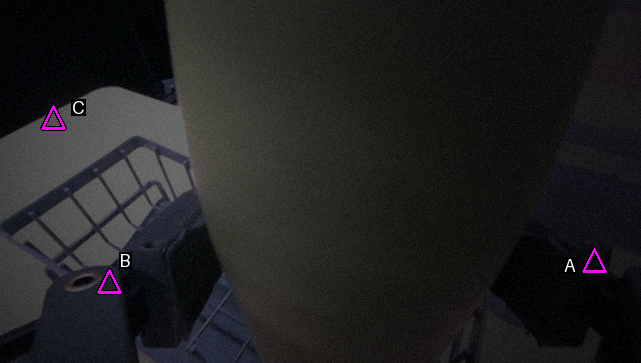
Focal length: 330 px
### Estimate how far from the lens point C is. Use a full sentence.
Point C sits 417 millimetres from the camera.

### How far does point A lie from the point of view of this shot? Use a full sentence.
From the viewpoint of this photo, point A is 64 millimetres away.

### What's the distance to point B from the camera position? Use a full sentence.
Point B has a depth from the camera of 62 millimetres.

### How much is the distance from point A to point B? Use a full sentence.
The 3D distance between point A and point B comes to 94 millimetres.

